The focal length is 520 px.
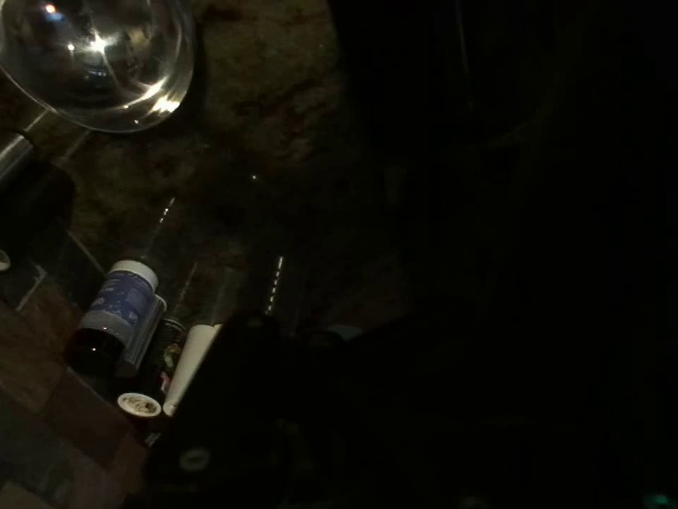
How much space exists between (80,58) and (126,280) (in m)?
0.216

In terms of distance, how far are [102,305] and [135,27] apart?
239 mm

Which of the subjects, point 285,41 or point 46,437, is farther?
point 46,437

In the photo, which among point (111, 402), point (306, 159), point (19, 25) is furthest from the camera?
point (111, 402)

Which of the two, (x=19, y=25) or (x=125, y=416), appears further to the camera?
(x=125, y=416)

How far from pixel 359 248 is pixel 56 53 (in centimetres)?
26.5

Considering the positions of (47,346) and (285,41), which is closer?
(285,41)

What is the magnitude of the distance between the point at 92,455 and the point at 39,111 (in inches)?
11.70

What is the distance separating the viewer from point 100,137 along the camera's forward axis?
0.405m

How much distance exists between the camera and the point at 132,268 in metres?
0.485

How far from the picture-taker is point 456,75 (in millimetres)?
315

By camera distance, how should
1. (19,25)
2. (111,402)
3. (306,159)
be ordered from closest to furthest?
1. (19,25)
2. (306,159)
3. (111,402)

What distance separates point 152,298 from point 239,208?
0.141 meters

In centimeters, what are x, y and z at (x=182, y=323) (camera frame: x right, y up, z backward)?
(-16.8, -7.4, -55.6)

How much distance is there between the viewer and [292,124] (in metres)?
0.381

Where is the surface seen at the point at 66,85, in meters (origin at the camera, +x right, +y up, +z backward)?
(-0.168, 0.104, -0.321)

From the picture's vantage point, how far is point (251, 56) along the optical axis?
34.9 centimetres

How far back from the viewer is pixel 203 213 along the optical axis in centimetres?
44.8

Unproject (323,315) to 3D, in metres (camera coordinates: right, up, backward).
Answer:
(-0.016, -0.062, -0.529)

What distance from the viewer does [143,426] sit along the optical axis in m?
0.528

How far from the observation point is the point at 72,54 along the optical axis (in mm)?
314

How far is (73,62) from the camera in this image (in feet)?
1.037

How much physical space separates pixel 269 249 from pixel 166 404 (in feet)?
0.592
